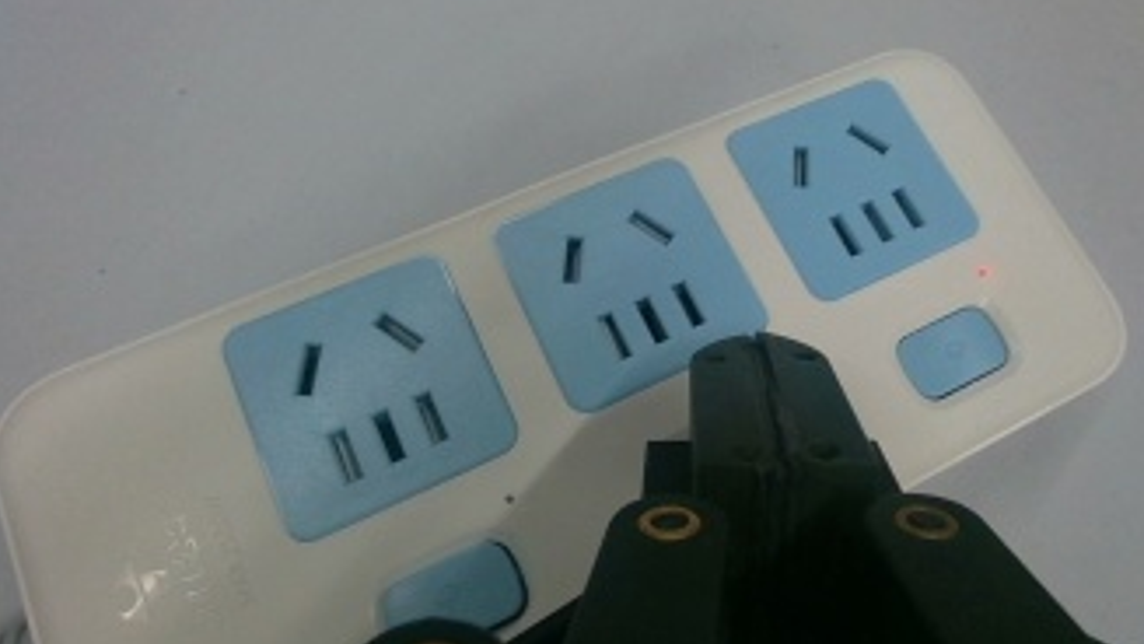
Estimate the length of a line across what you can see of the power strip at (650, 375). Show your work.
True size ~ 16.5 cm
Endpoints: (32, 621), (1053, 216)
Size in the image = sqrt((1053 - 32)**2 + (621 - 216)**2) = 1098 px
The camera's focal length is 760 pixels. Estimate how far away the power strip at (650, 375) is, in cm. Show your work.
Depth = focal length * true size / size in the image = 760 * 16.5 / 1098 = 11.4 cm
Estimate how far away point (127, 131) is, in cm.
15.4
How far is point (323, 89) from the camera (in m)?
0.161
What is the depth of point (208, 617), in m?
0.101
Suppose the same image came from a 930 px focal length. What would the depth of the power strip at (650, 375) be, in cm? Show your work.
Depth = focal length * true size / size in the image = 930 * 16.5 / 1098 = 14.0 cm
